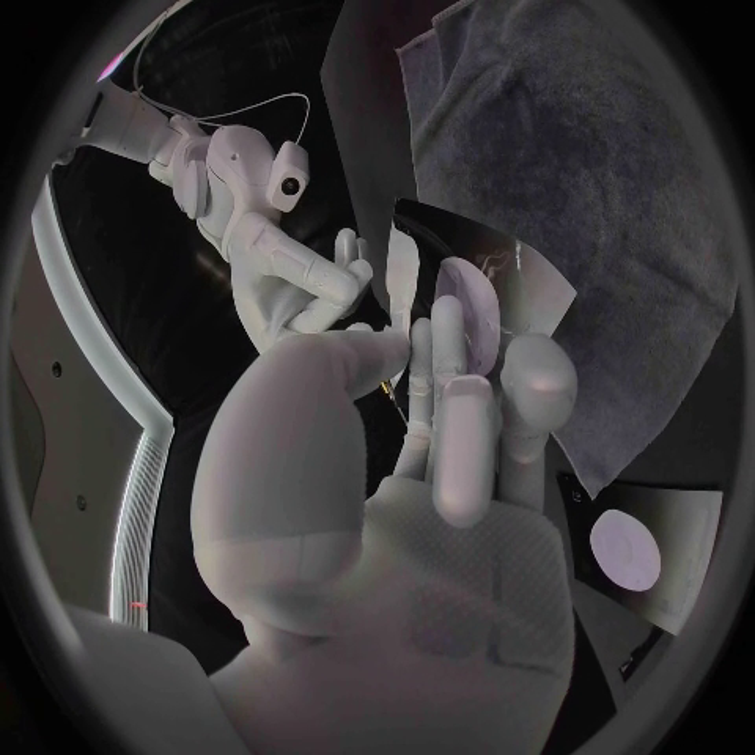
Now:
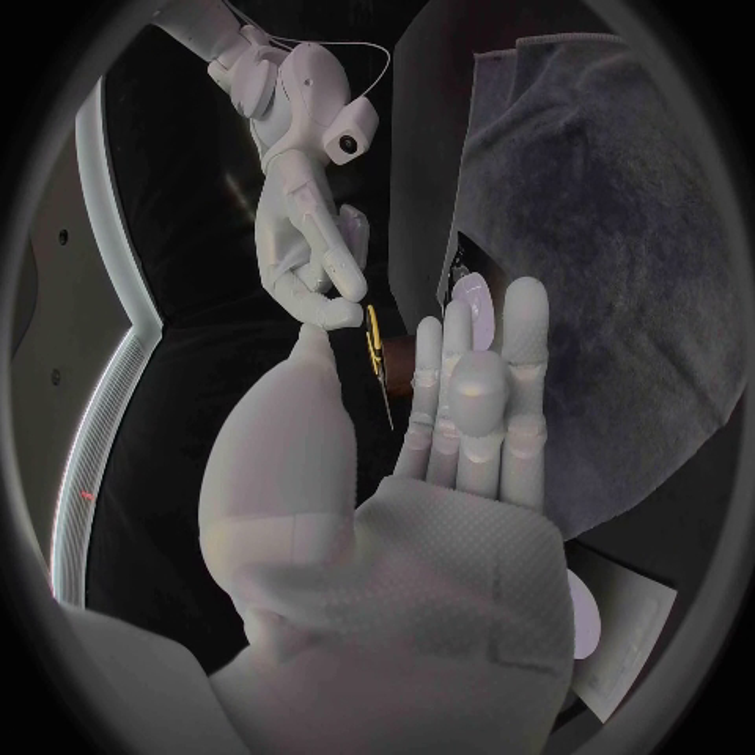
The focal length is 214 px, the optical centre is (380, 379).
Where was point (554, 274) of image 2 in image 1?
[531, 234]
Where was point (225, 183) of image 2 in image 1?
[199, 262]
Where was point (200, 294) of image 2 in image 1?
[201, 378]
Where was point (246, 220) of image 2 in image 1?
[227, 290]
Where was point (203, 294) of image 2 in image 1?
[204, 376]
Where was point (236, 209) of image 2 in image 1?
[216, 283]
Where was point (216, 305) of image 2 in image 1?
[218, 382]
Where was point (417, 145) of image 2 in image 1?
[367, 159]
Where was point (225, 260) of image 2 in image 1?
[217, 336]
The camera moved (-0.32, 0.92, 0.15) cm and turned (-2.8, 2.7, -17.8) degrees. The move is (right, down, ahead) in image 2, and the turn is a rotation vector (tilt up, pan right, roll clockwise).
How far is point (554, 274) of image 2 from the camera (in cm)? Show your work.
Match in image 1: (531, 234)
Lens distortion: too large to triangulate
Depth by eye: about 12.8 cm
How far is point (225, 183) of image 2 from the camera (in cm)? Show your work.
Match in image 1: (199, 262)
Lens distortion: too large to triangulate
Depth by eye: about 72.3 cm
